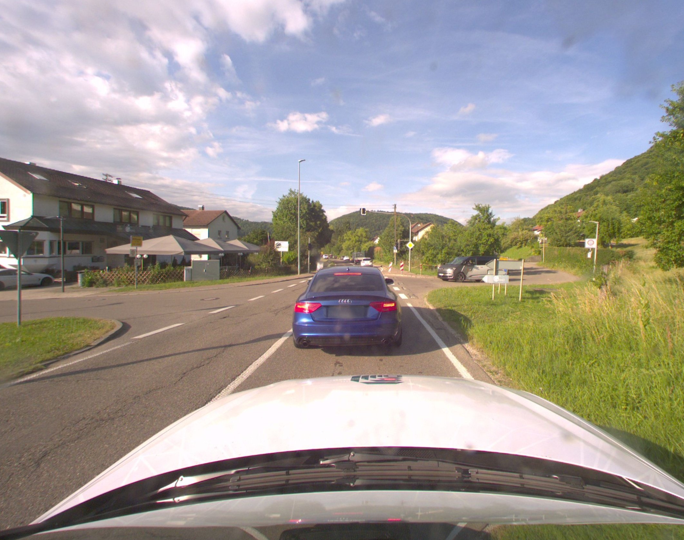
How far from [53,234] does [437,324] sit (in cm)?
3236

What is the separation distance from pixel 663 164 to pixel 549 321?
875 cm

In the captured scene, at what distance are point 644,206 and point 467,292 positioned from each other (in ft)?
24.4

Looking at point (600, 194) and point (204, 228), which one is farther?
point (600, 194)

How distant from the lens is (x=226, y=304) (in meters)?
12.4

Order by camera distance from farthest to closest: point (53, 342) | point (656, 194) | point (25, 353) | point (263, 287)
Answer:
1. point (263, 287)
2. point (656, 194)
3. point (53, 342)
4. point (25, 353)

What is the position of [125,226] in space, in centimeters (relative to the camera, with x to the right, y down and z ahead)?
(-2195, -454, 3448)

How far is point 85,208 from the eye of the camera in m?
32.2

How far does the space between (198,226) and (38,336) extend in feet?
154

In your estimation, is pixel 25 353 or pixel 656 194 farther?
pixel 656 194

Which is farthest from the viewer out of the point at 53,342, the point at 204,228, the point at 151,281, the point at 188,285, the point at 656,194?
the point at 204,228

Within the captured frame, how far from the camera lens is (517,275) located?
27788mm

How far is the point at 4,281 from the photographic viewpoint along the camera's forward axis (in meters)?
23.2

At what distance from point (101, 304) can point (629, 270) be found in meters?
27.4

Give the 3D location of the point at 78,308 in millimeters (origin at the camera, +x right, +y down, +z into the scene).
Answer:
(-10311, 1468, 13600)

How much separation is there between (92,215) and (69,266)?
16.3ft

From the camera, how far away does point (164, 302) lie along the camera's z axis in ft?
46.2

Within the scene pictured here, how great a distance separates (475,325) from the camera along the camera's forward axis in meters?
6.65

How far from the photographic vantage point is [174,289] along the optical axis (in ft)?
66.8

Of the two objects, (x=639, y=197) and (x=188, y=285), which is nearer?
(x=639, y=197)

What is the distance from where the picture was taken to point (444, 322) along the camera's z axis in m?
7.19

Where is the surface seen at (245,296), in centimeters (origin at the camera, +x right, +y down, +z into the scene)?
(-421, 114, 1459)

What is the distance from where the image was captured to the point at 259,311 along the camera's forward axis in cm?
975
